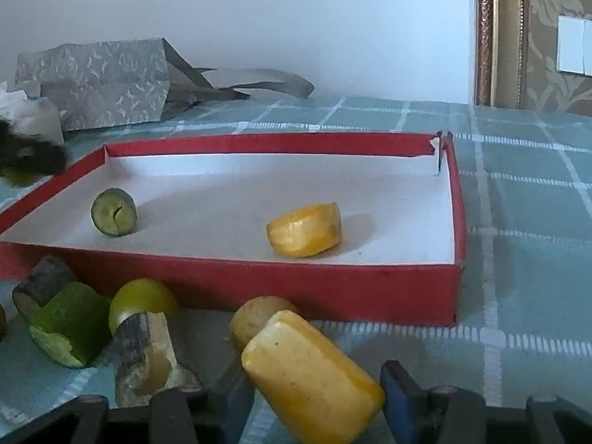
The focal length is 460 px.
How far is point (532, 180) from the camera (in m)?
0.361
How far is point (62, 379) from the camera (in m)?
0.190
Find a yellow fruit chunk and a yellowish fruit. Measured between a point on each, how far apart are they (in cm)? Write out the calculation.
Yellow fruit chunk: pixel (321, 395), depth: about 12.4 cm
Yellowish fruit: pixel (137, 296), depth: about 19.6 cm
Gap in the image plane: about 8.5 cm
Depth gap = 19.6 - 12.4 = 7.2 cm
Distance = sqrt(gap in the image plane^2 + depth gap^2) = sqrt(8.5^2 + 7.2^2) = 11.1 cm
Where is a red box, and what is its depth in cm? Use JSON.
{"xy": [205, 196], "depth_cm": 35.3}
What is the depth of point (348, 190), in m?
0.342
